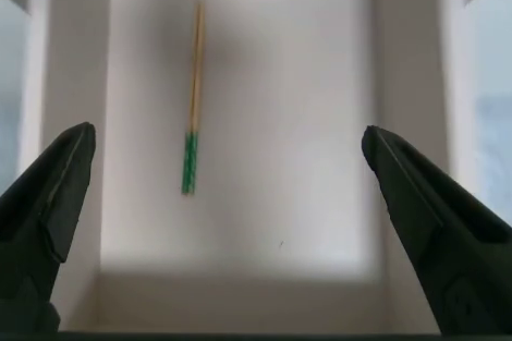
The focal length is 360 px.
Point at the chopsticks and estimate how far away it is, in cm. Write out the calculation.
Location: (193, 101)
Edge pixels: (187, 194), (202, 0)
Span in pixels = √((202 - 187)² + (194 - 0)²) = 195 px
Actual span ≈ 23.3 cm
Depth = focal length × actual span / span in pixels = 360 × 23.3 / 195 = 43.0 cm
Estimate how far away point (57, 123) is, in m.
0.329
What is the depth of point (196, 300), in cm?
39.6
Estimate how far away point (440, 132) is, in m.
0.274
